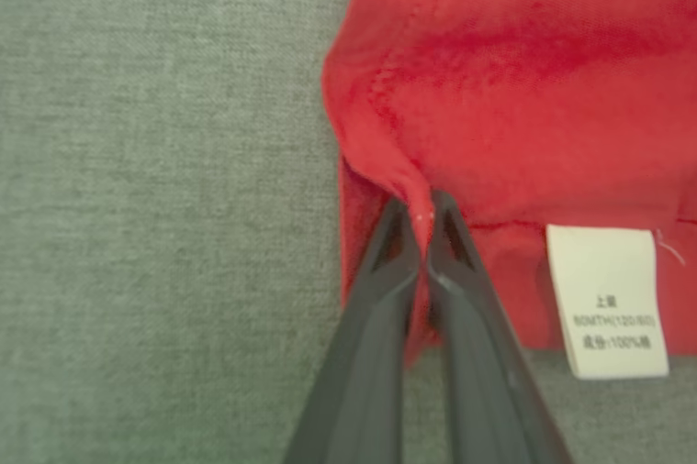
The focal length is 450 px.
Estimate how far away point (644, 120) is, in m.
0.119
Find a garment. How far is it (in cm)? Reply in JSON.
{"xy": [667, 32], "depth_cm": 12.2}
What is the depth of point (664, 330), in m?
0.106
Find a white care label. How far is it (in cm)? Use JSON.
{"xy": [601, 257], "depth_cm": 10.4}
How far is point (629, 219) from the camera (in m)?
0.109
